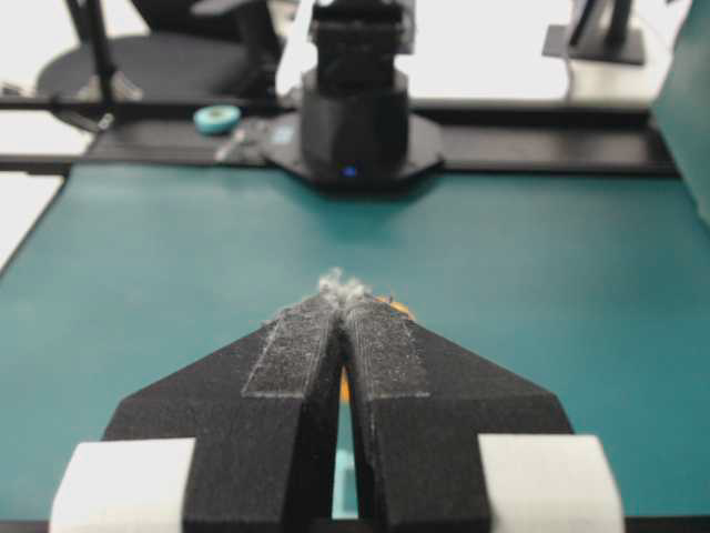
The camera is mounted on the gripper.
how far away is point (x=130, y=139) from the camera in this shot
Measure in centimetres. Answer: Looks like 80.0 cm.
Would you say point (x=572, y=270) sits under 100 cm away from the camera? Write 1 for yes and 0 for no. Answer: 1
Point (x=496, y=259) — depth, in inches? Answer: Around 24.4 in.
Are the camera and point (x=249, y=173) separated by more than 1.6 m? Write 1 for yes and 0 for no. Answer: 0
